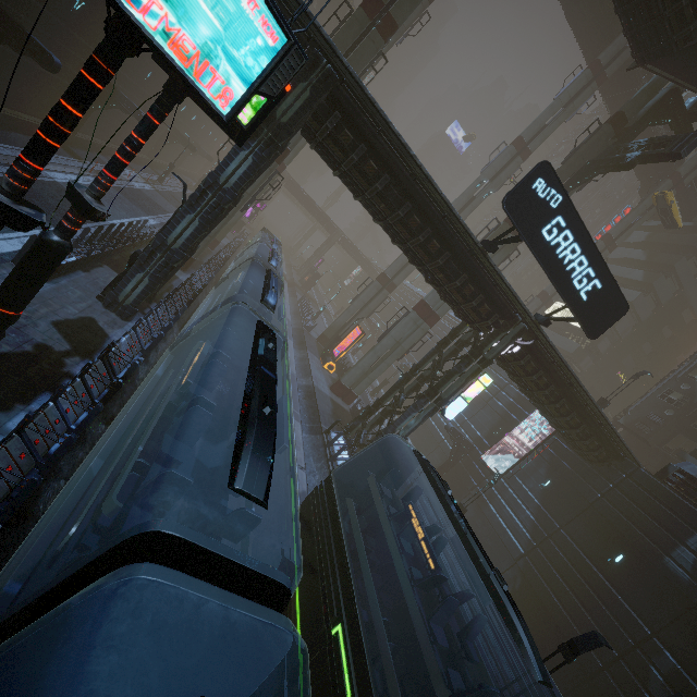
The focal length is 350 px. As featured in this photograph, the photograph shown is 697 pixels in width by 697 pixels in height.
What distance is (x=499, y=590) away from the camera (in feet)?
24.7

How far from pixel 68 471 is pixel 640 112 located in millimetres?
36752

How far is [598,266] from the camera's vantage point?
13602mm

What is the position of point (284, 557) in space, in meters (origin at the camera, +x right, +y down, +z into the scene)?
(-2.30, 7.53, 12.59)

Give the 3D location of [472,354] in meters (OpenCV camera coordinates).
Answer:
(6.20, 0.30, 17.47)

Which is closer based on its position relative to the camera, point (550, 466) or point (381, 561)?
point (381, 561)

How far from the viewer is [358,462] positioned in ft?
41.0

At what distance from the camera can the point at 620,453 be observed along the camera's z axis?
21.5m

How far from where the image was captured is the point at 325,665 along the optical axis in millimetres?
8109

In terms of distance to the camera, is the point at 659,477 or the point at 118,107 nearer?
the point at 659,477

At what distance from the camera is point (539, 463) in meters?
25.7

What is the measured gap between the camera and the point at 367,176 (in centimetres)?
1330

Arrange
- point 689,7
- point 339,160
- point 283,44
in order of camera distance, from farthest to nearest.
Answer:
point 689,7, point 339,160, point 283,44

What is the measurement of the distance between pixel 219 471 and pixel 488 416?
29392mm

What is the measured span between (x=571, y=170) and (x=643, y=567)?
24.8 m

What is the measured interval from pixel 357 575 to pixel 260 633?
24.2ft

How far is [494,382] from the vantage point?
33.3 m

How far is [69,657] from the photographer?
122 inches

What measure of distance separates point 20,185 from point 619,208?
86636 millimetres

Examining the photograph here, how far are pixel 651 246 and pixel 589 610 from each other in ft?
155

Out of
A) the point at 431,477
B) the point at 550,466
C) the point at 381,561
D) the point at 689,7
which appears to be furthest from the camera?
the point at 550,466

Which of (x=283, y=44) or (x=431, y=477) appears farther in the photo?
(x=431, y=477)

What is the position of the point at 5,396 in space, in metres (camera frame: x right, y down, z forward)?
(-7.98, 1.13, 8.12)
